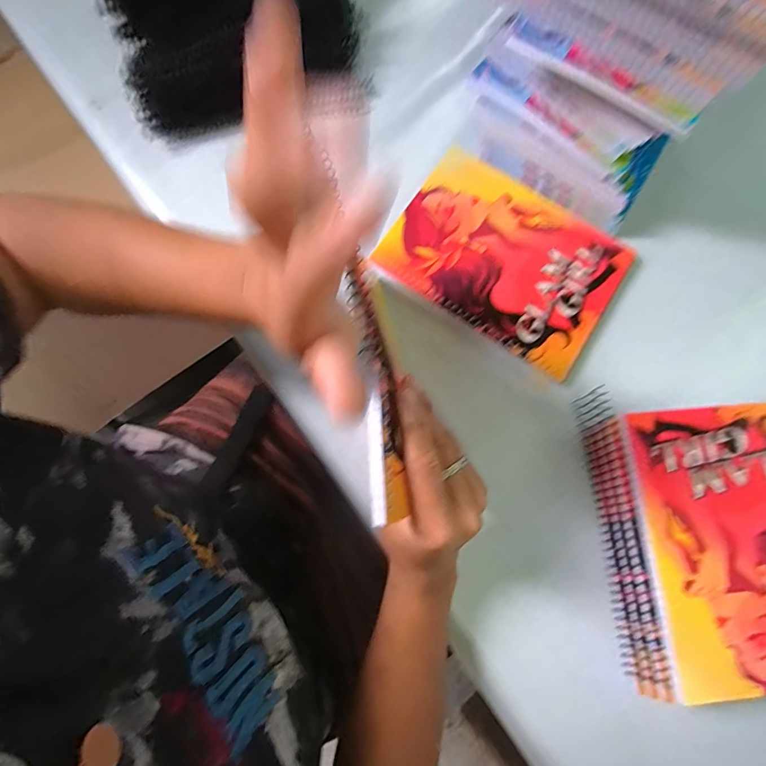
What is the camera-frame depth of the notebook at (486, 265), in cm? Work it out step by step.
Opposite edges: (411, 200), (601, 318)
True size across the line of sight ≈ 20.1 cm
Size in pixels = √((601 - 411)² + (318 - 200)²) = 224 px
Focal length ≈ 410 px
Depth = focal length × true size / size in pixels = 410 × 20.1 / 224 = 36.8 cm
